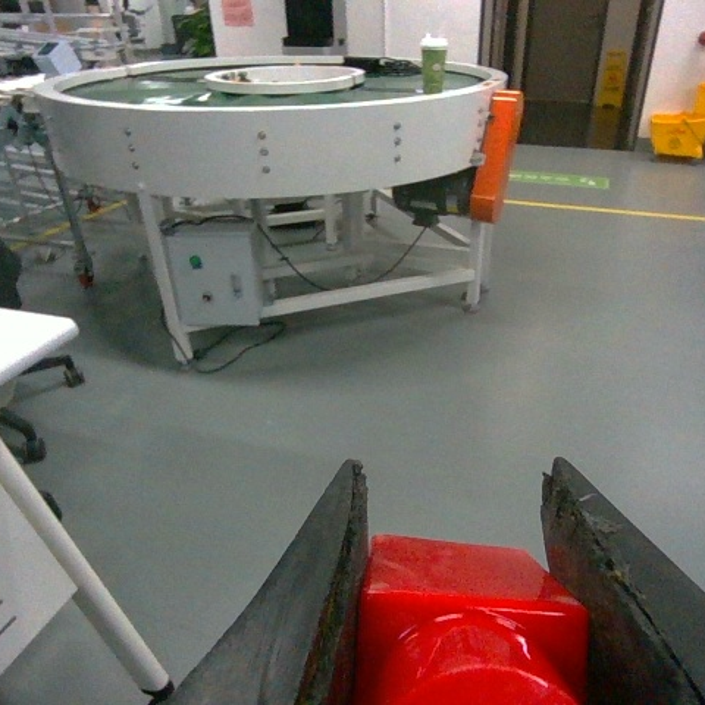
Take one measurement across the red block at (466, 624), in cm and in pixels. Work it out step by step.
True size: about 3.1 cm
Edge pixels: (358, 619), (587, 631)
Apparent size = sqrt((587 - 358)^2 + (631 - 619)^2) = 229 px
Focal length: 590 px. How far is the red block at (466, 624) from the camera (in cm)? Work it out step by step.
Depth = focal length * true size / apparent size = 590 * 3.1 / 229 = 8.0 cm
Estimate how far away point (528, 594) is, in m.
0.076
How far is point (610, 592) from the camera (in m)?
0.075
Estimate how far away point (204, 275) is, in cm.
184.6
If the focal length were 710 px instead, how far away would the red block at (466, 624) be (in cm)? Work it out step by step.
Depth = focal length * true size / apparent size = 710 * 3.1 / 229 = 9.6 cm
